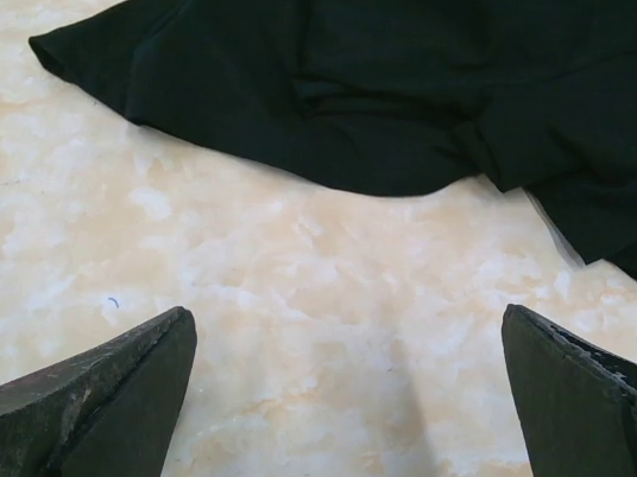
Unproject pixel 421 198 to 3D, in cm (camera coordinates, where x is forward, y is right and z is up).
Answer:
(27.4, 5.6, 2.1)

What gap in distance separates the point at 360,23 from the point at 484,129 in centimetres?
10.2

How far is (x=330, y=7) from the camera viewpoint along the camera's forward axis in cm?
31.5

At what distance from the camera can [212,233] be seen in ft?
0.842

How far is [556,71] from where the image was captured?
0.268 metres

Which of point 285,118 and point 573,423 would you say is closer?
point 573,423

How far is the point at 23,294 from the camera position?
0.769ft

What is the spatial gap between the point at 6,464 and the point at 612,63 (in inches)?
12.65

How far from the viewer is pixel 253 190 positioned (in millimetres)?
273

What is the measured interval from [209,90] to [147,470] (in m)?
0.209

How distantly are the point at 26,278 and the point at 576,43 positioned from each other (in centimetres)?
30.2

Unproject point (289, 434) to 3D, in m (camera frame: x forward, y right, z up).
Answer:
(0.201, -0.011, -0.077)

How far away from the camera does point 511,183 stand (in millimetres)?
257

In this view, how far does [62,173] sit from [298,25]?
0.161 m

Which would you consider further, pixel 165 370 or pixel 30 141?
pixel 30 141

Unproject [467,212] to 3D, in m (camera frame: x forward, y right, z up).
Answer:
(0.269, 0.080, 0.014)

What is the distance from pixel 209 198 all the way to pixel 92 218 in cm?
5.6

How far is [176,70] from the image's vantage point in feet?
0.914

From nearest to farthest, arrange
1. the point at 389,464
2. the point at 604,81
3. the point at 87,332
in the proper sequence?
the point at 389,464 → the point at 87,332 → the point at 604,81

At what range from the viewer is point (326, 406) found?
8.17 inches

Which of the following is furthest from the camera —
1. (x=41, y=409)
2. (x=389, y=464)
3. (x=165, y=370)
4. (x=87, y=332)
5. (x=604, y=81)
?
(x=604, y=81)

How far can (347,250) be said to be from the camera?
0.252 meters

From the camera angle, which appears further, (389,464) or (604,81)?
(604,81)
